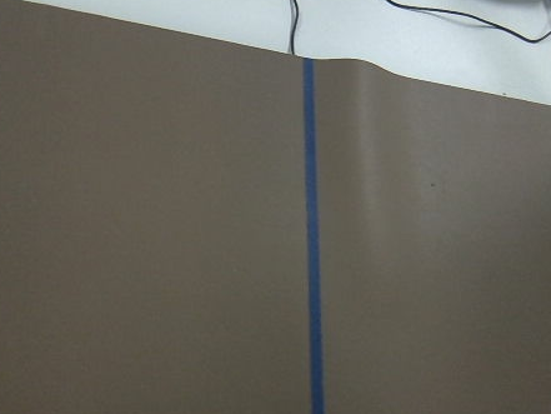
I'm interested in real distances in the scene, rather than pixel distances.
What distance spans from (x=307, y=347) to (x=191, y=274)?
10.6 cm

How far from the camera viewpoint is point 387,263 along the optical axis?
1.610 ft

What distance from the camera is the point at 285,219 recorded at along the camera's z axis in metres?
0.49

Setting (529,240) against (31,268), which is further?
(529,240)

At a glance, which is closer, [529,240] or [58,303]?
[58,303]

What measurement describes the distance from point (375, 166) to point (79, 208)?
25.6 cm

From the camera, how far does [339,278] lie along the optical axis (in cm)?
47.6

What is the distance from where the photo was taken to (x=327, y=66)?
22.12 inches

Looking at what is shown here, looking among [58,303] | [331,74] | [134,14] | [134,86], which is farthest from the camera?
[134,14]

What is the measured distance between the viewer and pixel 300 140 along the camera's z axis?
1.712ft

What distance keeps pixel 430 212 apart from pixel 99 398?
12.41 inches

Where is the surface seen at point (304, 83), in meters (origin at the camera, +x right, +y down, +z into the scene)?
(0.027, -0.115, 0.548)

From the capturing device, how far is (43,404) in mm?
391

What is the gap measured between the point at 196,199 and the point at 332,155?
0.13 m

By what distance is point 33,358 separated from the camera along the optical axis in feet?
1.32

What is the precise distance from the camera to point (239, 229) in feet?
1.56

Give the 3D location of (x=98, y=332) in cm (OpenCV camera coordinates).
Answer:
(-12.8, 9.1, 41.8)

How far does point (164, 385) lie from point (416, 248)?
9.45 inches

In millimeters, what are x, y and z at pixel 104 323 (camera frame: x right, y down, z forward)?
(-125, 85, 422)

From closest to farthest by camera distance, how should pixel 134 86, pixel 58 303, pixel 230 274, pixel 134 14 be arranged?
pixel 58 303 → pixel 230 274 → pixel 134 86 → pixel 134 14

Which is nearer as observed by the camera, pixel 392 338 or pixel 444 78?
pixel 392 338

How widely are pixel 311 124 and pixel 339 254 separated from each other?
0.12 m

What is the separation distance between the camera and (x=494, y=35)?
0.78 meters
